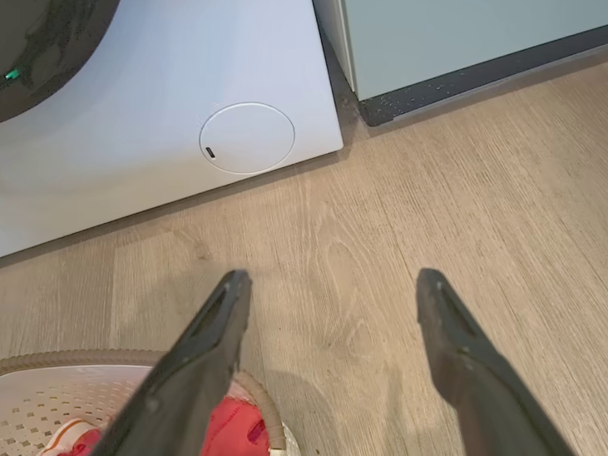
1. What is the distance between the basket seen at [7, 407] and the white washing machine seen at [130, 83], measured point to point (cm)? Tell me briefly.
It comes to 30.6 cm.
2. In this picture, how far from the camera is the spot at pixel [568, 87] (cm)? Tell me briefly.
The spot at pixel [568, 87] sits about 55.1 cm away.
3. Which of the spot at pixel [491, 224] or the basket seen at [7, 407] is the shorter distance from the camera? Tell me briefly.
The basket seen at [7, 407], I think.
